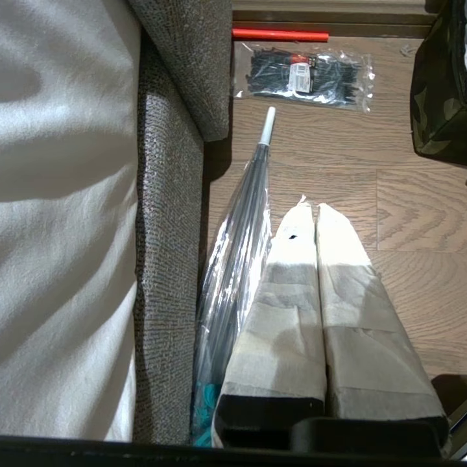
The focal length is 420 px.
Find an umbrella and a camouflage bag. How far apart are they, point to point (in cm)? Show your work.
Umbrella: at (239, 234), depth ~ 64.2 cm
Camouflage bag: at (441, 110), depth ~ 57.8 cm
Gap across the image ~ 33.1 cm
Depth gap = 64.2 - 57.8 = 6.4 cm
Total distance = sqrt(gap across the image**2 + depth gap**2) = sqrt(33.1**2 + 6.4**2) = 33.7 cm
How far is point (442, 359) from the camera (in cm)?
62.7
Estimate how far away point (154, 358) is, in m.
0.36
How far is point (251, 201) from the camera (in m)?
0.66
